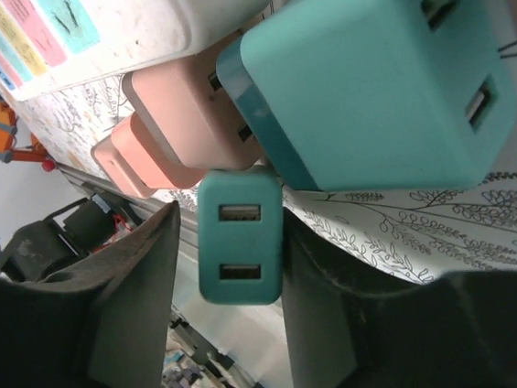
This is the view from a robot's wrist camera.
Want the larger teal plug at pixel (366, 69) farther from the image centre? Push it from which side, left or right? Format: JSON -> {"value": "left"}
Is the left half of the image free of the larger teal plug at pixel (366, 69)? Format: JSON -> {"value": "yes"}
